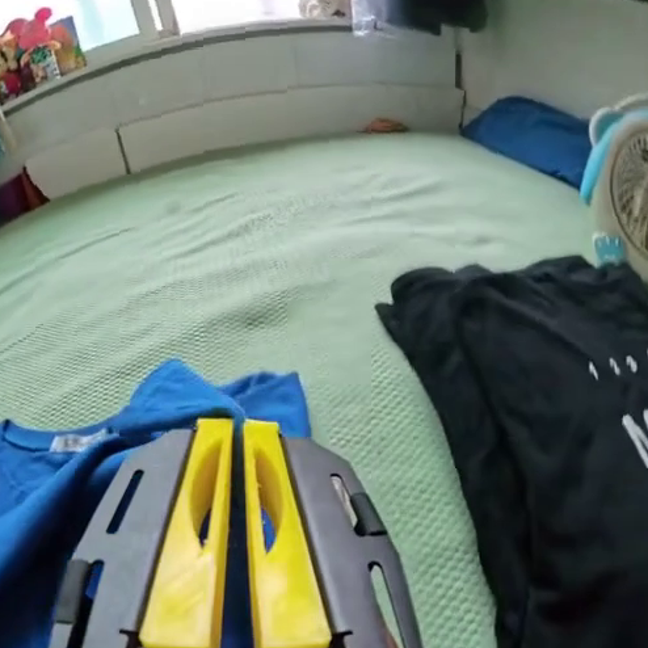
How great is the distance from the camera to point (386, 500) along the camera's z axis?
0.702 feet

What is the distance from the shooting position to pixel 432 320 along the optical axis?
0.265 meters

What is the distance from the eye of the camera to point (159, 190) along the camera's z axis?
86.3 centimetres

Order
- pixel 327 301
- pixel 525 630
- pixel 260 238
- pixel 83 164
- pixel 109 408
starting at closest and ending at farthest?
pixel 525 630
pixel 109 408
pixel 327 301
pixel 260 238
pixel 83 164

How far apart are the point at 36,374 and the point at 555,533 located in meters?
0.478

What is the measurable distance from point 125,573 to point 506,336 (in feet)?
0.807

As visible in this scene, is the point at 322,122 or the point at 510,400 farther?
the point at 322,122

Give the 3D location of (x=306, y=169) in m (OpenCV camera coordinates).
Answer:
(-0.030, -0.359, 0.847)

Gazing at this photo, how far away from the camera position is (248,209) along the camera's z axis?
664 millimetres

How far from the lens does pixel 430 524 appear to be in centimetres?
20.0

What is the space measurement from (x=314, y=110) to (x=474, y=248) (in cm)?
95.6

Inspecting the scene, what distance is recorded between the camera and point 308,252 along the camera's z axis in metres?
0.470

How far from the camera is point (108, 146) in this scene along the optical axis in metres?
1.048

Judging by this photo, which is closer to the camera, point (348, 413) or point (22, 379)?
point (348, 413)

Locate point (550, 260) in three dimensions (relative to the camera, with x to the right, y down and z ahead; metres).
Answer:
(0.241, -0.081, 0.369)

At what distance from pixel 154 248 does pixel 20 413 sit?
350 millimetres

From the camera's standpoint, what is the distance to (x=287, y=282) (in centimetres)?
41.4

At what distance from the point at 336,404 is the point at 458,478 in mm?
104

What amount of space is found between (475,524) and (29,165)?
1.474 meters

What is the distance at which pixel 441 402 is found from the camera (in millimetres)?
238

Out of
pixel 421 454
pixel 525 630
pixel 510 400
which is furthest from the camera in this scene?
pixel 421 454

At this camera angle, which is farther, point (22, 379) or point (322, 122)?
point (322, 122)

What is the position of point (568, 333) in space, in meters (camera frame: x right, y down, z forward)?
(0.183, -0.004, 0.252)
